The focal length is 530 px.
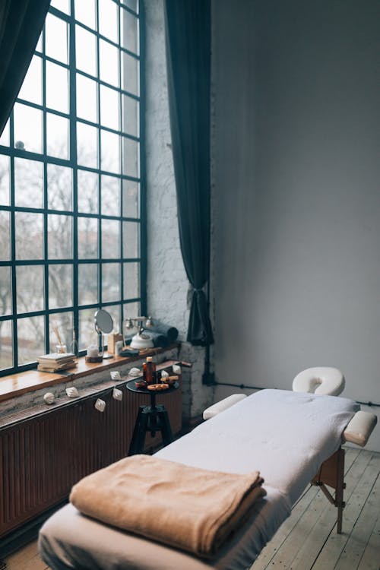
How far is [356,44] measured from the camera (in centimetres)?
373

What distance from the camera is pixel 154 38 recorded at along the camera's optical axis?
13.3ft

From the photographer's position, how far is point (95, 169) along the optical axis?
3.58 meters

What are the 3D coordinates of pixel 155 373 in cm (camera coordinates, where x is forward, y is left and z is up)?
(306, 20, -51)

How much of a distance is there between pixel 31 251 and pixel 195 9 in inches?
88.6

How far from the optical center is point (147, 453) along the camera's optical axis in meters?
3.58

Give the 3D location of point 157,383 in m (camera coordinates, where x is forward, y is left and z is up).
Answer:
(3.02, 0.19, -0.57)

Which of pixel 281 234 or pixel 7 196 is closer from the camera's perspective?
pixel 7 196

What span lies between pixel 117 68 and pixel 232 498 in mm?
3269

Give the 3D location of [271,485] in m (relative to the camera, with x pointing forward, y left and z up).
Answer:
(1.75, -0.27, -0.67)

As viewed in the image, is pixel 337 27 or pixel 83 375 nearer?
pixel 83 375

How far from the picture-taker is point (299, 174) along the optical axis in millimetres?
3990

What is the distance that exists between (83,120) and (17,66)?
1.10 m

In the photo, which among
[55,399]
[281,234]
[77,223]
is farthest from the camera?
[281,234]

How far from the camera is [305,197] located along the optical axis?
398 centimetres

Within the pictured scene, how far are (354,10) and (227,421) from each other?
10.1 feet

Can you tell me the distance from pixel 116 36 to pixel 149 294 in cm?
193

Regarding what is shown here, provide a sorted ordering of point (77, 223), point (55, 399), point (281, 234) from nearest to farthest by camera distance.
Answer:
point (55, 399) → point (77, 223) → point (281, 234)

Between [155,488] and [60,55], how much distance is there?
2742 millimetres

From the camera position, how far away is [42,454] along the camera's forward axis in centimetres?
265

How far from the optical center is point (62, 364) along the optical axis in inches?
120

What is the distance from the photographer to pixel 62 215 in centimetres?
333
